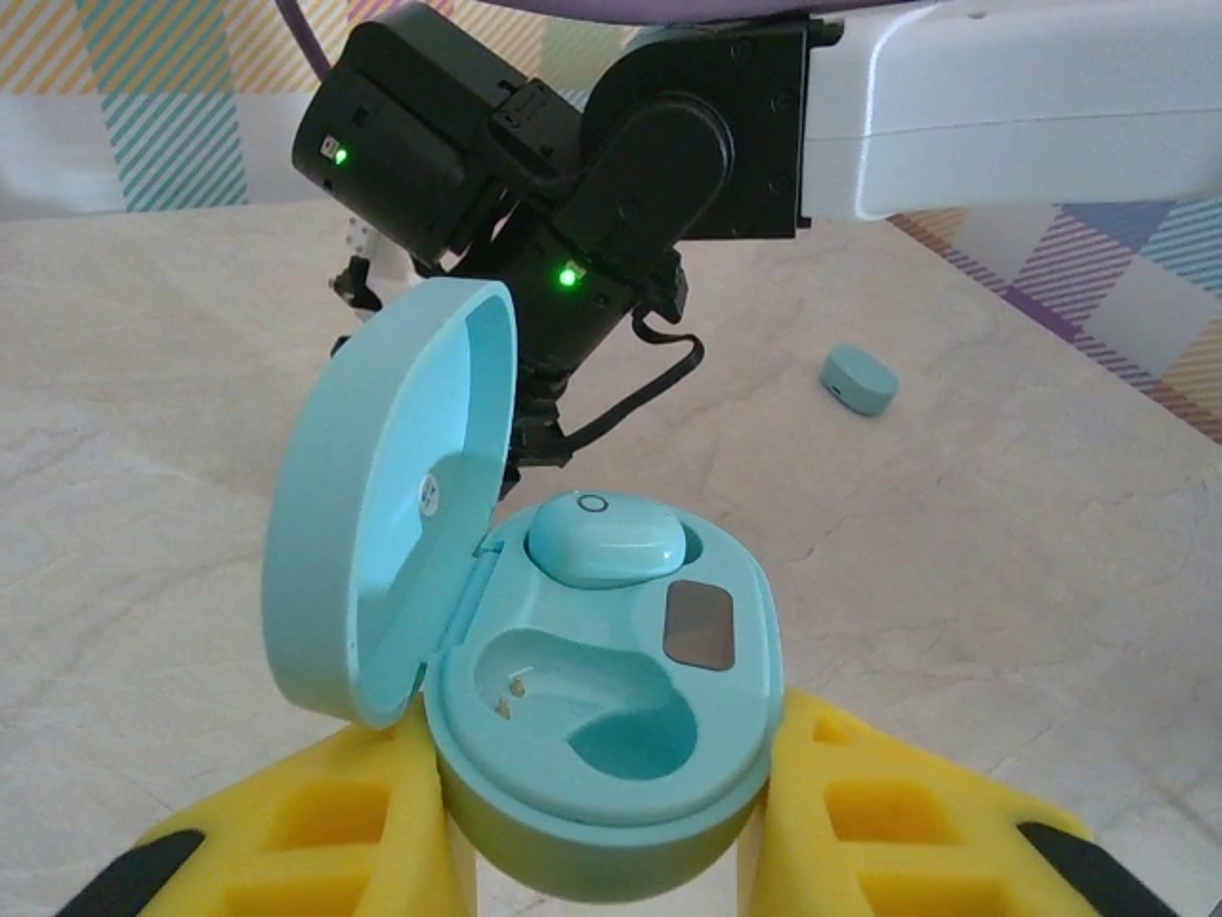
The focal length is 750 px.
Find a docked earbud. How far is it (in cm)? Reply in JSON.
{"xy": [602, 537], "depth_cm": 9.5}
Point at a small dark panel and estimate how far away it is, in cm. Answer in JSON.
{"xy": [701, 625], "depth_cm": 9.0}
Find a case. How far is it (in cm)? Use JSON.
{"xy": [611, 755], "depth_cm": 8.2}
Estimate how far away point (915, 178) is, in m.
0.213
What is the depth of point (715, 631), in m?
0.090
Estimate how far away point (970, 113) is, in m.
0.201
